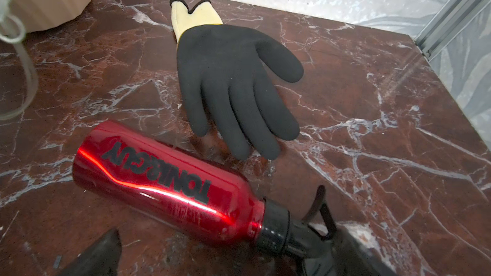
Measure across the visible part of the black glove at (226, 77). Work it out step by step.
True size ≈ 13.3 cm
Edges: (179, 83), (303, 69)
Size in pixels = √((303 - 179)² + (83 - 69)²) = 125 px
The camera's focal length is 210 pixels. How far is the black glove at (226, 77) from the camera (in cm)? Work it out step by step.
Distance from the camera = focal length × true size / size in pixels = 210 × 13.3 / 125 = 22.3 cm
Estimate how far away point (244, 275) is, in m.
0.140
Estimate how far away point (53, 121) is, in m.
0.190
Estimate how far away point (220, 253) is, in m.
0.146
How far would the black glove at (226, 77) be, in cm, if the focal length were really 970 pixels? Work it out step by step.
Distance from the camera = focal length × true size / size in pixels = 970 × 13.3 / 125 = 103.2 cm
